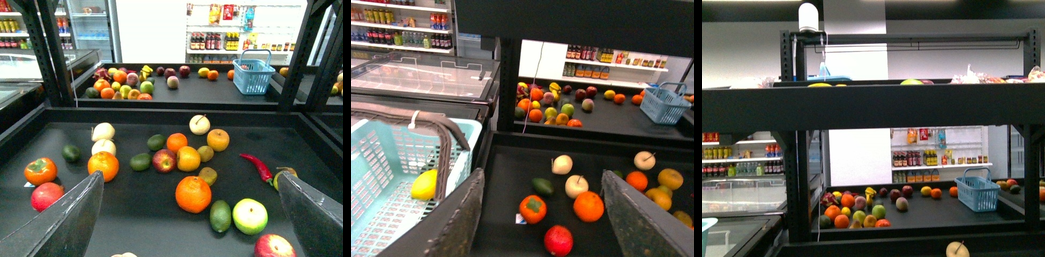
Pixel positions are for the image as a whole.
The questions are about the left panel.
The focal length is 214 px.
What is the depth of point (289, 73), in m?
0.963
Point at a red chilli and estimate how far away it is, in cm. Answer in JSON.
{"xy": [256, 165], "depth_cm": 73.8}
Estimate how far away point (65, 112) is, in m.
0.977
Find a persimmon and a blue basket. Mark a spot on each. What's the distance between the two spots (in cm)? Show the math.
Persimmon: pixel (40, 170), depth: about 64.0 cm
Blue basket: pixel (253, 76), depth: about 130.2 cm
Difference in the image plane: about 100.5 cm
Depth difference = 130.2 - 64.0 = 66.2 cm
Total distance = sqrt(difference in the image plane^2 + depth difference^2) = sqrt(100.5^2 + 66.2^2) = 120.3 cm
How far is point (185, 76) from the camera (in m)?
1.652
